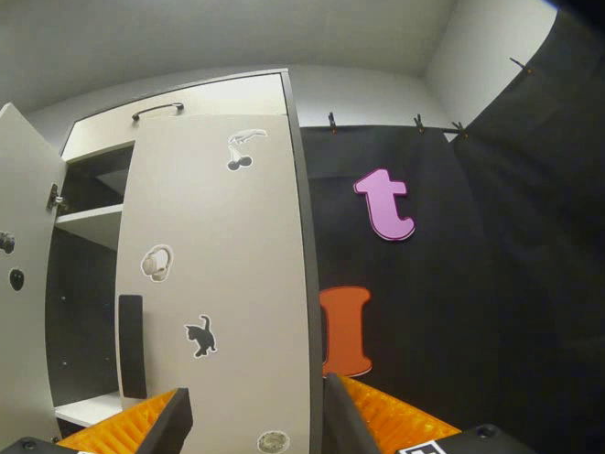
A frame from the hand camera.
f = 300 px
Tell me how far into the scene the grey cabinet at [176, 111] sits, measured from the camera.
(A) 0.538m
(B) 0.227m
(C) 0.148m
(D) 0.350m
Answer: A
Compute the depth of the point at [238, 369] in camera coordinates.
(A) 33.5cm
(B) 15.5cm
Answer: A
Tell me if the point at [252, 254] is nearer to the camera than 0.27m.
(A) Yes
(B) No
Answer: B
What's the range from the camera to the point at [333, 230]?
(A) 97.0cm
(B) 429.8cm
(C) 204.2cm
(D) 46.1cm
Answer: A
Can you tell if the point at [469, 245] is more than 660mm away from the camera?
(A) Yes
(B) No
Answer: A
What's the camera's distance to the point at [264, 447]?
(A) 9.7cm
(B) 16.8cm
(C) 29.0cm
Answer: C
